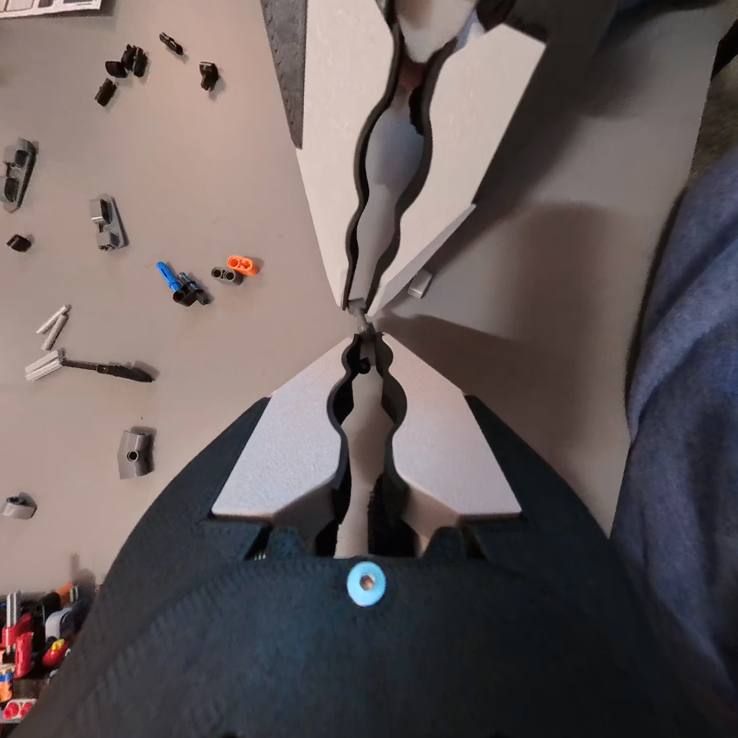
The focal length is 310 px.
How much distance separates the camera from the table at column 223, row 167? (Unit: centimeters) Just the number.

19.2

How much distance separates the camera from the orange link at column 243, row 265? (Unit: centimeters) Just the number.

17.8

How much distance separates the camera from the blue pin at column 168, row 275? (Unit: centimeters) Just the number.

18.4

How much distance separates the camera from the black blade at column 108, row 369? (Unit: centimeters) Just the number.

17.9

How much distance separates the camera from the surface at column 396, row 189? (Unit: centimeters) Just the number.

18.1

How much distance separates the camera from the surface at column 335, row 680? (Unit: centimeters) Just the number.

4.0

